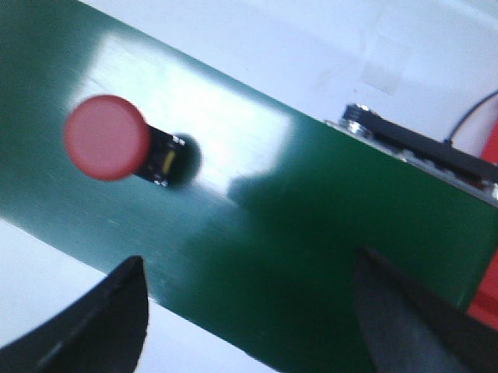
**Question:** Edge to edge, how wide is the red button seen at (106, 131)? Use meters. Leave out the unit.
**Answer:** 0.035

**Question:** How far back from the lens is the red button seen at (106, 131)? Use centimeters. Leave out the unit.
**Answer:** 16.2

